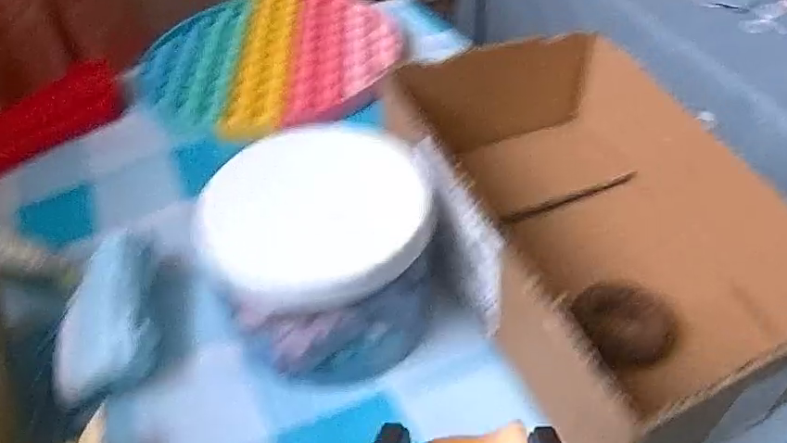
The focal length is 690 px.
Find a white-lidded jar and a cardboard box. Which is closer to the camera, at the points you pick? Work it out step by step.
White-lidded jar: pixel (316, 226), depth ~ 26.9 cm
Cardboard box: pixel (568, 171), depth ~ 39.6 cm
Compare the depths: 26.9 < 39.6
Closer to the camera: white-lidded jar
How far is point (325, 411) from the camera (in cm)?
29.2
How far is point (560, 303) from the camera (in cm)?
33.0
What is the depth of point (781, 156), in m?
0.682
